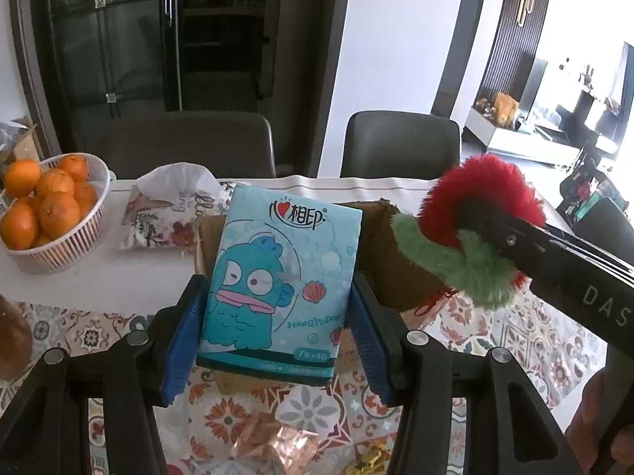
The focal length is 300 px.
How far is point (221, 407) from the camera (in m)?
0.289
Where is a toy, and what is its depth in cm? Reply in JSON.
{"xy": [471, 234], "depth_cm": 12.2}
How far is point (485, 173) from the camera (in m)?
0.121
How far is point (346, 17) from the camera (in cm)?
109.9
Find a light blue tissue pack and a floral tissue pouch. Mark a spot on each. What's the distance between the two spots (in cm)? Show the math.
Light blue tissue pack: at (280, 278), depth: about 10.4 cm
Floral tissue pouch: at (163, 214), depth: about 43.2 cm
Difference in the image plane: about 17.3 cm
Depth difference = 43.2 - 10.4 = 32.8 cm
Straight-line distance = sqrt(difference in the image plane^2 + depth difference^2) = sqrt(17.3^2 + 32.8^2) = 37.1 cm
